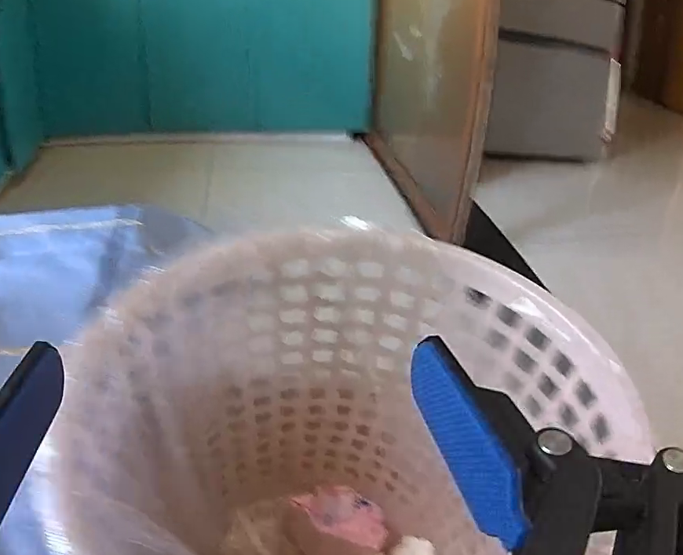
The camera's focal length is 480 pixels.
Input: I need the actual distance from pixel (166, 414) to pixel (445, 278), not the on-screen one. Report lengths in metres. Number only.
Output: 0.192
Input: Find a white basket and give the pixel.
Output: (592, 334)
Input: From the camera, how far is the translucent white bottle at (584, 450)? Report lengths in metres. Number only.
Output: translucent white bottle not found
